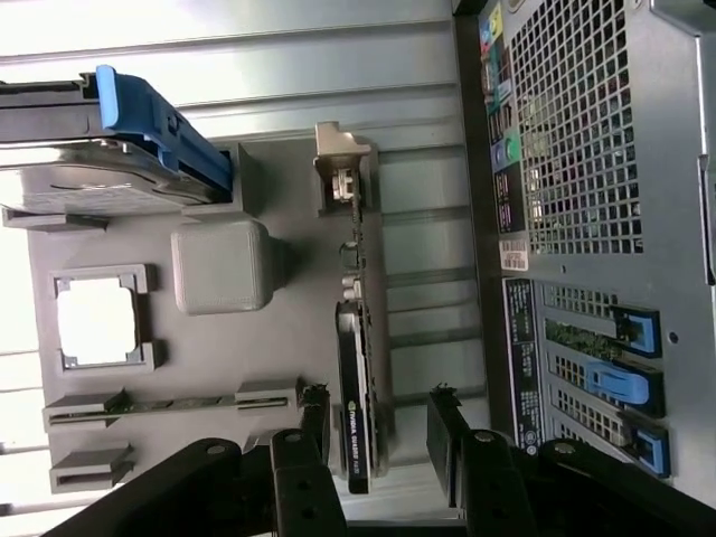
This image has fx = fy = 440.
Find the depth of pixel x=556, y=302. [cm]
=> It's 24.8cm away.
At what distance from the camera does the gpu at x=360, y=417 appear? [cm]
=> It's about 20.8cm away.
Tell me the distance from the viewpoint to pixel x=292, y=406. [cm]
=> 25.9cm, roughly.
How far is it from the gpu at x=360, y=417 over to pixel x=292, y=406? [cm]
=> I'd say 6.5cm.
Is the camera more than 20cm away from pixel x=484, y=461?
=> No.
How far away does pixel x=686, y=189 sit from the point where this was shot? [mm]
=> The depth is 125mm.
